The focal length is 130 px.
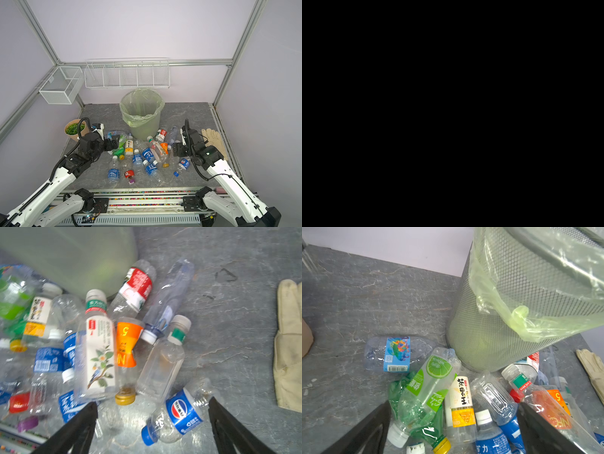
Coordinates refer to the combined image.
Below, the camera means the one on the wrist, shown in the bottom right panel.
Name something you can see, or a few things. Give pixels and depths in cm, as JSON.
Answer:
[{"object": "fish-label bottle", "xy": [397, 354], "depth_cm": 25.4}]

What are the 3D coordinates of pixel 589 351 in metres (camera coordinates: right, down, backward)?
(0.594, 0.043, -0.569)

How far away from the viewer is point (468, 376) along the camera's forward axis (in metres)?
0.350

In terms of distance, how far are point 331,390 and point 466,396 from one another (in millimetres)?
266

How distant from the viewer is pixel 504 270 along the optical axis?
0.471 ft

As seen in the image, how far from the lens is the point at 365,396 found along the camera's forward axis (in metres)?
0.257

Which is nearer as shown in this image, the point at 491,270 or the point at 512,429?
the point at 491,270

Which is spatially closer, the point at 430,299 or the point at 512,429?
the point at 512,429

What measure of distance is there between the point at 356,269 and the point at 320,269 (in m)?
0.088

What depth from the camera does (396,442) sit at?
0.187 m

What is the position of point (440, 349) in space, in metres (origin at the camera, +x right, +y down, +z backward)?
(-0.025, 0.017, -0.256)

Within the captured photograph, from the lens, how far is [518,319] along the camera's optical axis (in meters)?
0.158

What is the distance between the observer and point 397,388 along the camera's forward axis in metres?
0.242

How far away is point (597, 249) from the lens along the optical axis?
9.7 cm

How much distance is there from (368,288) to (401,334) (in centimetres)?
18.3

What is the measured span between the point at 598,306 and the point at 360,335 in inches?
16.09

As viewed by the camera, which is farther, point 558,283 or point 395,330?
point 395,330

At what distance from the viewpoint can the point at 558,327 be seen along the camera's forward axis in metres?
0.155
